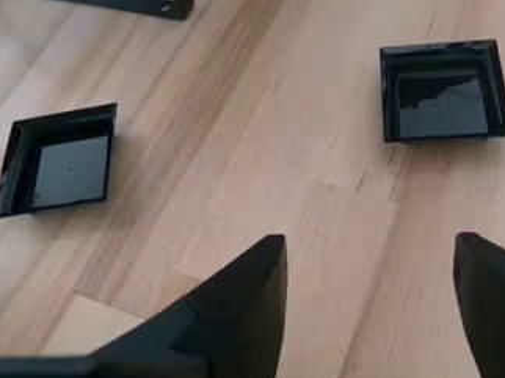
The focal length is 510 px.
[request] Estimate the straight-line distance from the gripper tips to the square plate located at (54, 170).
[reply] 24 cm away.
